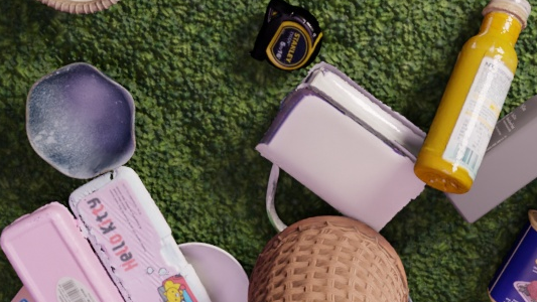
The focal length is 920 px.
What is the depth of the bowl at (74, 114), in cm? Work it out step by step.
Edges: (80, 62), (80, 179)
Real size ≈ 11.3 cm
Size in pixels = 179 - 62 = 117 px
Depth = focal length · real size / size in pixels = 920 · 11.3 / 117 = 88.9 cm
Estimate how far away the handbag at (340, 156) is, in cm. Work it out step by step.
Edges: (256, 145), (421, 145)
Real size ≈ 15.9 cm
Size in pixels = 421 - 256 = 165 px
Depth = focal length · real size / size in pixels = 920 · 15.9 / 165 = 88.7 cm
